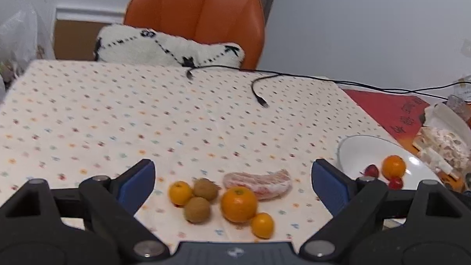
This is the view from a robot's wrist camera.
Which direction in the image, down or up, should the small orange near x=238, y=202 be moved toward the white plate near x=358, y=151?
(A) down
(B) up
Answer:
(B) up
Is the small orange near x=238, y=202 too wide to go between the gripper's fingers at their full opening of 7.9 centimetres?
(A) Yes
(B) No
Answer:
(B) No
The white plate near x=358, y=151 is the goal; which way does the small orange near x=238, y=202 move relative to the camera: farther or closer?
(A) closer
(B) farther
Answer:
(B) farther
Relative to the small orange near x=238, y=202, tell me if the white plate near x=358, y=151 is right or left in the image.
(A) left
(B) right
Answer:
(B) right
